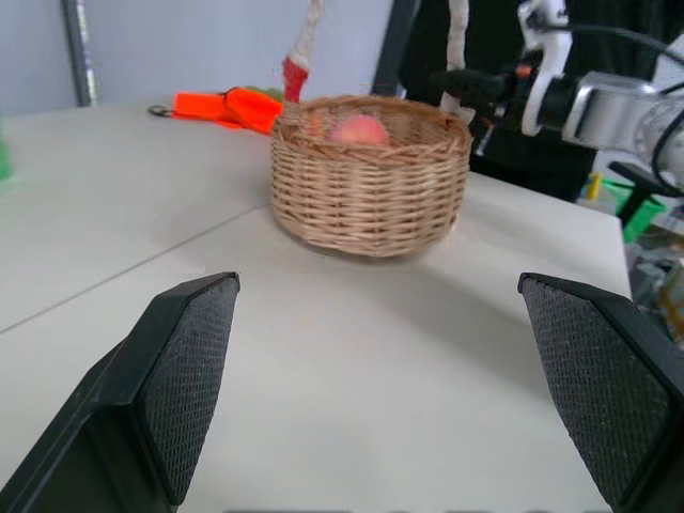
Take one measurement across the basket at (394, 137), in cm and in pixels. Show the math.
Real size ≈ 17.8 cm
Opposite edges: (281, 117), (469, 151)
Apparent size = sqrt((469 - 281)^2 + (151 - 117)^2) = 191 px
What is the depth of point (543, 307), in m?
0.09
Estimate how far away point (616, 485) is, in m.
0.07
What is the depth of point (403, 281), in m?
0.37
